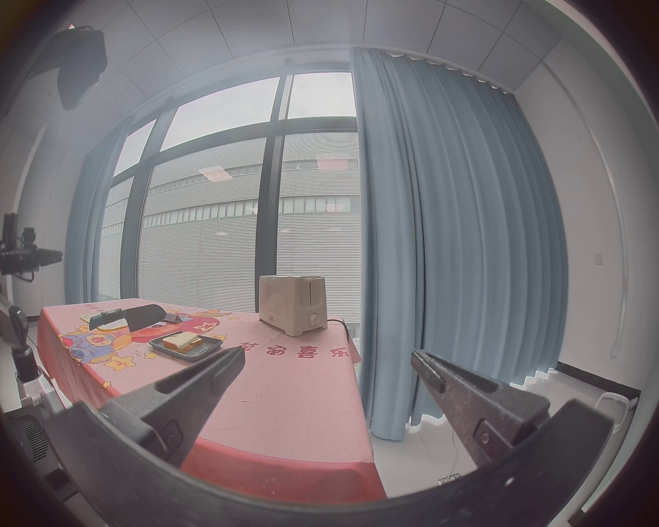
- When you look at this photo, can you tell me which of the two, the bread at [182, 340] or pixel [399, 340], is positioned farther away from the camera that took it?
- Pixel [399, 340].
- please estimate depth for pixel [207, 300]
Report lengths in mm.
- Roughly 1164 mm.
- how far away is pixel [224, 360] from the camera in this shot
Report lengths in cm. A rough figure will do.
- Roughly 8 cm.
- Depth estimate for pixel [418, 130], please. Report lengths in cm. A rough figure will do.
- Roughly 83 cm.
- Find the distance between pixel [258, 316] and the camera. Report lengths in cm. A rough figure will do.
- Roughly 64 cm.
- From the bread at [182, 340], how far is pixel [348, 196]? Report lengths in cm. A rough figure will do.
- Roughly 104 cm.
